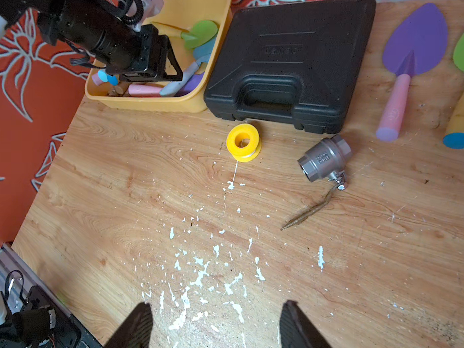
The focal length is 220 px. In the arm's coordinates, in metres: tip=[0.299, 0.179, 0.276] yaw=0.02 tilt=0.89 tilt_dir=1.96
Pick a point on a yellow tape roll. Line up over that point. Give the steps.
Yellow tape roll: pixel (244, 144)
Where the gripper would land: (292, 286)
Offset right in the picture ≈ -0.061 m
Offset up in the picture ≈ 0.225 m
Picture right, in the arm's axes = (cos(yaw), sin(yaw)) = (cos(0.02), sin(0.02)) = (1.000, 0.020)
Picture up, in the arm's axes = (-sin(yaw), cos(yaw)) = (-0.020, 1.000)
Move = offset right × picture right + offset up × picture up = -0.061 × (1.000, 0.020) + 0.225 × (-0.020, 1.000) = (-0.066, 0.224) m
New position = tip + move = (0.299, 0.179) + (-0.066, 0.224) = (0.233, 0.403) m
Distance to move = √((-0.066)² + 0.224²) = 0.234 m
Lined up before moving (within 0.02 m)? 0.234 ≥ 0.02, so no
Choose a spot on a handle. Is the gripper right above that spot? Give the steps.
Handle: pixel (390, 124)
Where the gripper would land: (292, 286)
Offset right in the picture ≈ 0.146 m
Offset up in the picture ≈ 0.186 m
Picture right, in the arm's axes = (cos(yaw), sin(yaw)) = (cos(0.02), sin(0.02)) = (1.000, 0.020)
Picture up, in the arm's axes = (-sin(yaw), cos(yaw)) = (-0.020, 1.000)
Move = offset right × picture right + offset up × picture up = 0.146 × (1.000, 0.020) + 0.186 × (-0.020, 1.000) = (0.142, 0.189) m
New position = tip + move = (0.299, 0.179) + (0.142, 0.189) = (0.441, 0.368) m
Distance to move = √(0.142² + 0.189²) = 0.236 m
Lined up (within 0.02 m)? 0.236 ≥ 0.02, so no
